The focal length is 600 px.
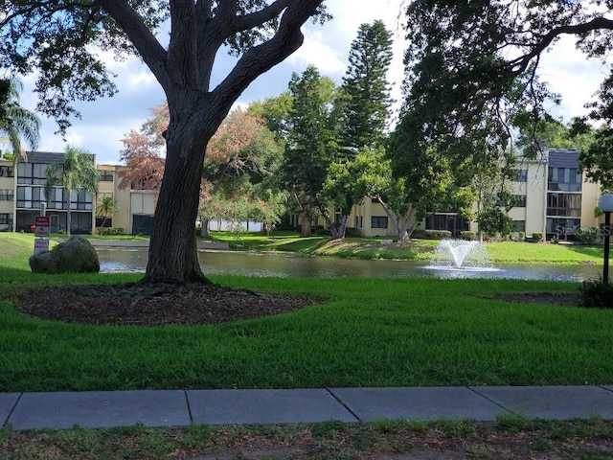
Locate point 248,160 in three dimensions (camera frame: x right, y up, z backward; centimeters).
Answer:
(-457, 548, -4753)

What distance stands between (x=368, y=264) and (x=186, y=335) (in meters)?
28.0

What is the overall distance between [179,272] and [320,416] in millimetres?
6780

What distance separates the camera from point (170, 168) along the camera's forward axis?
11016 mm

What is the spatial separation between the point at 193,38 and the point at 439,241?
1484 inches

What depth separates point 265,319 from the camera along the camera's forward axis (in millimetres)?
8484

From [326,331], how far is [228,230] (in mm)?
53712

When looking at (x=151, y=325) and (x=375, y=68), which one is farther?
(x=375, y=68)

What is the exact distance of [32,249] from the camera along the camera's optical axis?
29906mm

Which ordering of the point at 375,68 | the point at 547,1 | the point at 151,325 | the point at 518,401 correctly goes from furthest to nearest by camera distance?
the point at 375,68
the point at 547,1
the point at 151,325
the point at 518,401

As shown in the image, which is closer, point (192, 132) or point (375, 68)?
point (192, 132)

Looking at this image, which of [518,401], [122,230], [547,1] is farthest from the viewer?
[122,230]

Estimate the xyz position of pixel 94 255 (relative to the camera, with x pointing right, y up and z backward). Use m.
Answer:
(-6.08, -0.73, -17.25)

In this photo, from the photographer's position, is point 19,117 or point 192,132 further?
point 19,117

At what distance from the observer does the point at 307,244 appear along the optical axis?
50.8 meters

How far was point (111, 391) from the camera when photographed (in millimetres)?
5383

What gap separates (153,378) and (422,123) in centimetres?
1076

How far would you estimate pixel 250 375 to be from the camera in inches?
232

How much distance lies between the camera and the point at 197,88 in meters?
11.2

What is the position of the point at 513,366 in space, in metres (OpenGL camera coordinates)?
(2.23, -1.47, -6.48)

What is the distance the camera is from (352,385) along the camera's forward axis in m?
5.85

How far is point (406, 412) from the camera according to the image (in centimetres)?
502

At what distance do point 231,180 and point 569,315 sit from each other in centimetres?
4002
